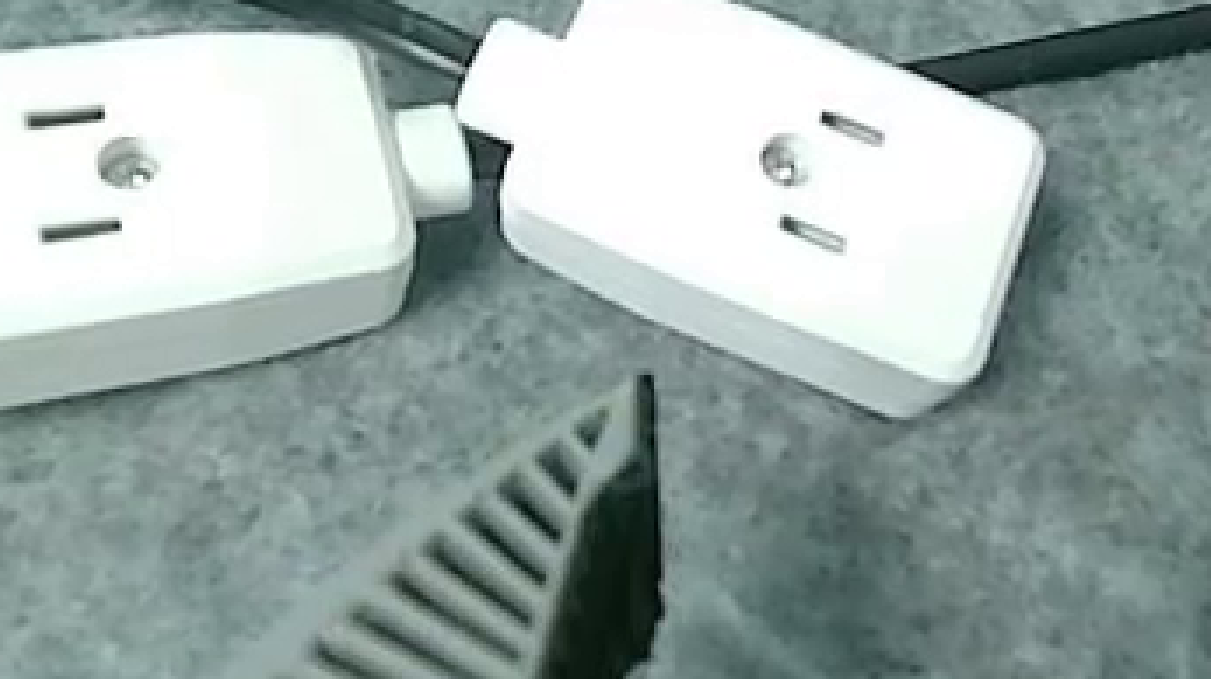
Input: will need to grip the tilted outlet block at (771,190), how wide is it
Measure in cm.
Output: 2.9 centimetres
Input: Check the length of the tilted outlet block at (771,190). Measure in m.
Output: 0.052 metres
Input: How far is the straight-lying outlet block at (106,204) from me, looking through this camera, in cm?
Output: 13.1 centimetres
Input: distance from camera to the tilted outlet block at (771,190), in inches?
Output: 5.5 inches
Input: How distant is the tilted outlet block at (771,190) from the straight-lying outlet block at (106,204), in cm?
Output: 5.5 centimetres
